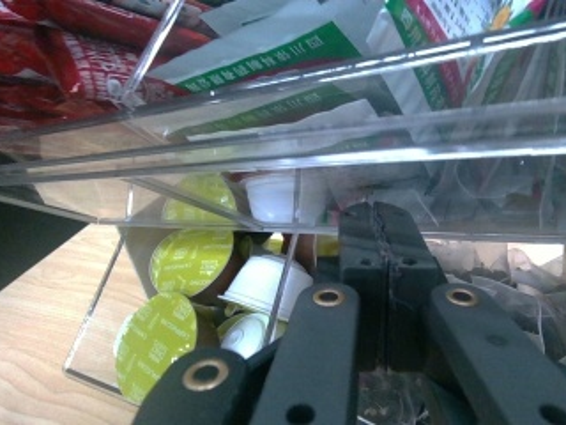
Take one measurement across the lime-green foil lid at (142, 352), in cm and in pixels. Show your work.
Actual span: about 5.1 cm
Edge pixels: (117, 379), (190, 304)
Apparent span = sqrt((190 - 117)^2 + (379 - 304)^2) = 105 px
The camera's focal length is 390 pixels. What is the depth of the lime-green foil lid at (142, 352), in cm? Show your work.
Distance = focal length * actual span / apparent span = 390 * 5.1 / 105 = 18.9 cm
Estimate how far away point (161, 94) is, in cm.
12.1
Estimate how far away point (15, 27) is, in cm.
10.6
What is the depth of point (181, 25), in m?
0.127
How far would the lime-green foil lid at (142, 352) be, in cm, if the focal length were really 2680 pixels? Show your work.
Distance = focal length * actual span / apparent span = 2680 * 5.1 / 105 = 130.2 cm
